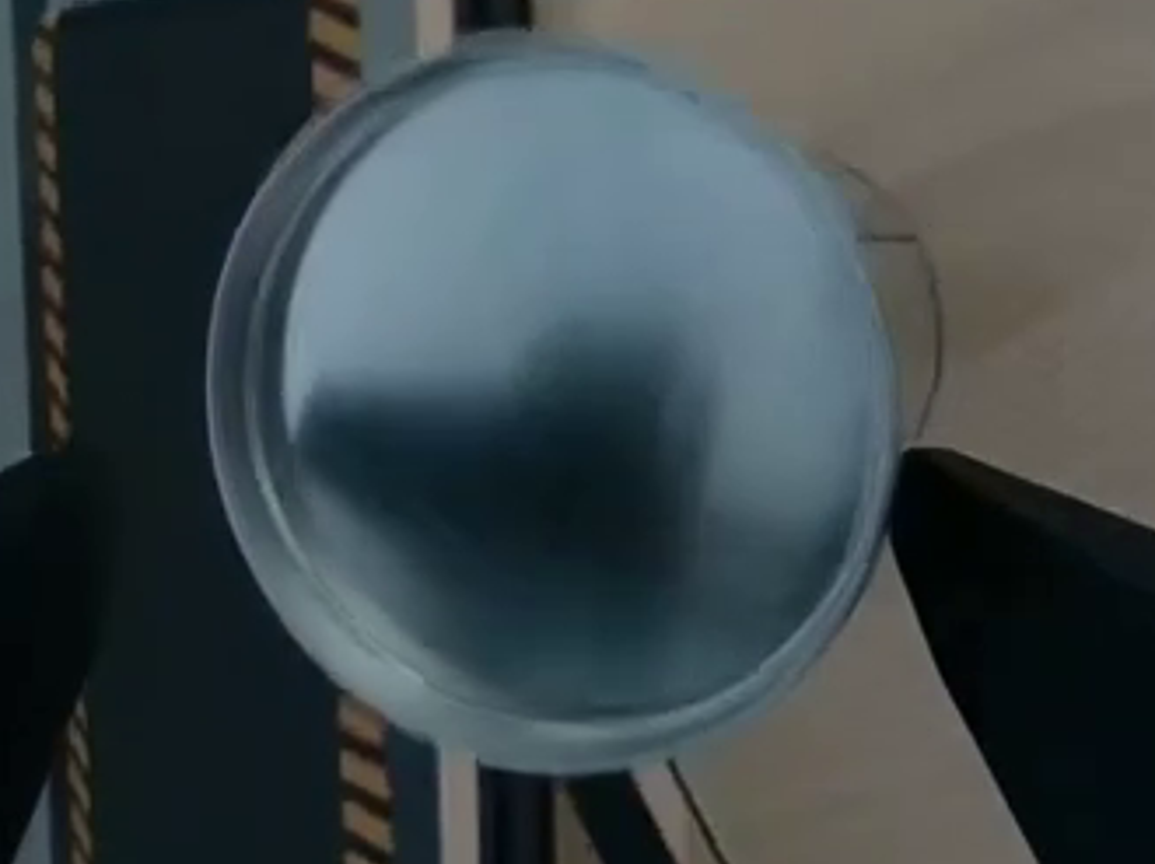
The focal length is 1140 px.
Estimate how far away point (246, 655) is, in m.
1.452
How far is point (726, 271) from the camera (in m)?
0.102
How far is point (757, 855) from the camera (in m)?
0.193
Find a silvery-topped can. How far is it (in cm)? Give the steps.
Location: (558, 425)
Edges: (400, 726), (701, 94)
Apparent span = √((701 − 400)² + (726 − 94)²) = 700 px
True span ≈ 6.6 cm
Distance from the camera = focal length × true span / apparent span = 1140 × 6.6 / 700 = 10.7 cm
